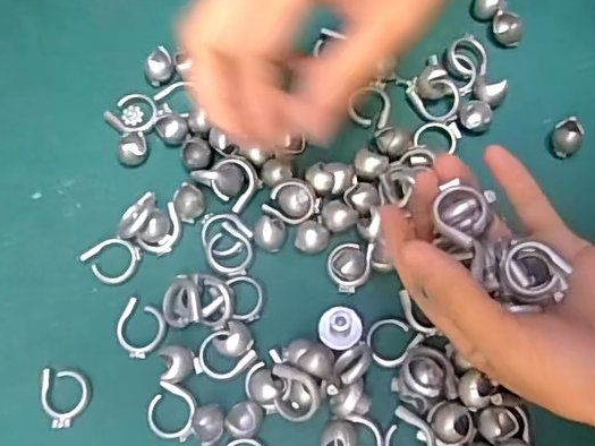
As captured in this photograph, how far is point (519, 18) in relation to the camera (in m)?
0.347

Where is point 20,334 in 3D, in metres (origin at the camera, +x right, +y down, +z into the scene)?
(-0.133, 0.055, 0.328)

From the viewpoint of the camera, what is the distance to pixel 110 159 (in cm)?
35.5

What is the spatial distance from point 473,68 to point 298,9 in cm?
15.4

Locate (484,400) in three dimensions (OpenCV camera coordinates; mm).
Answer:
(84, 80, 282)

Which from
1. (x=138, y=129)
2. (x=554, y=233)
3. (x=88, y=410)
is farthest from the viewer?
(x=138, y=129)

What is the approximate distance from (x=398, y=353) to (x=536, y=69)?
17.2 centimetres

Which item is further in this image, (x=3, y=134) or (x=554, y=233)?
(x=3, y=134)

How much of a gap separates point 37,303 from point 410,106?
212 mm

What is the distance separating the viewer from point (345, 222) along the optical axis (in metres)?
0.320

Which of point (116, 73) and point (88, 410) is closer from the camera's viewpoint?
point (88, 410)

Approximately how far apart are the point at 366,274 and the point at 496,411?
0.291ft

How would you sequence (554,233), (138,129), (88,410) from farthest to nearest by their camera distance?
(138,129) > (88,410) > (554,233)

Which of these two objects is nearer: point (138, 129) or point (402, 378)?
point (402, 378)

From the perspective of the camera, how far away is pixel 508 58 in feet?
1.145

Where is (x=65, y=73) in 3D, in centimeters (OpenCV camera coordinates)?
(-12.5, -8.1, 37.3)

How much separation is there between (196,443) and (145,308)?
69mm

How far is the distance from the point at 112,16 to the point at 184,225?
13.3cm

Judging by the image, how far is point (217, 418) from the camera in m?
0.298

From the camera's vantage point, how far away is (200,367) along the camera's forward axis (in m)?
0.312

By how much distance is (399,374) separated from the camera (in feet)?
0.985

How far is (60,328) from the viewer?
0.327m

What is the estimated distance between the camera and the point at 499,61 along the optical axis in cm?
34.9
